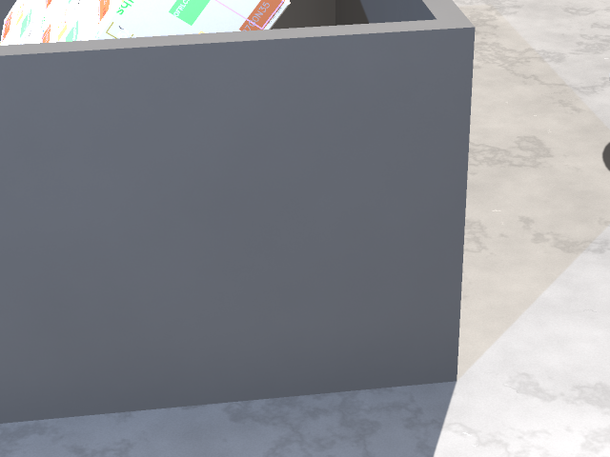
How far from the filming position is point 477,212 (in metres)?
0.678

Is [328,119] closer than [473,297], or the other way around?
[328,119]

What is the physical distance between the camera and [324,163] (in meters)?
0.467

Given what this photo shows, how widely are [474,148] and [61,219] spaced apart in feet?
1.212

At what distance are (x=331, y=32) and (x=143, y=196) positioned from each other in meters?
0.101

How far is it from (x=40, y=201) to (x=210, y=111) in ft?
0.256

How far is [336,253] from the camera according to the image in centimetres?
48.8

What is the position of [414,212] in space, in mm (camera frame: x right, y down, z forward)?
(46, -7, 483)

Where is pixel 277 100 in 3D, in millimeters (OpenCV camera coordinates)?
(-11, -51, 452)

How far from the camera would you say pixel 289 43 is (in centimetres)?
44.1

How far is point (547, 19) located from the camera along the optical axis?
1005mm

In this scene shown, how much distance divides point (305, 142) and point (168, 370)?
0.404 feet

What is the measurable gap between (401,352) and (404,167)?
93 millimetres

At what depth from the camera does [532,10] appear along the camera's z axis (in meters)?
1.028

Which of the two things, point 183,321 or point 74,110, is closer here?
point 74,110

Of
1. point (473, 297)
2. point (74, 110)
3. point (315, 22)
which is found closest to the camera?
point (74, 110)

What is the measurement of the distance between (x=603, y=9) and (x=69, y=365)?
2.294 feet

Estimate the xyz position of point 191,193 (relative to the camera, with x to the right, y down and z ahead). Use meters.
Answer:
(-0.047, -0.014, 0.466)

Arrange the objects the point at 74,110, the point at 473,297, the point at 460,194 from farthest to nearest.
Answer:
the point at 473,297 → the point at 460,194 → the point at 74,110

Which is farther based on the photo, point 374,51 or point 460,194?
point 460,194

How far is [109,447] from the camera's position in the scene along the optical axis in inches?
19.29

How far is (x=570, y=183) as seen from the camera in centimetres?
71.1

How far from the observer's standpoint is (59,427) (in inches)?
19.77
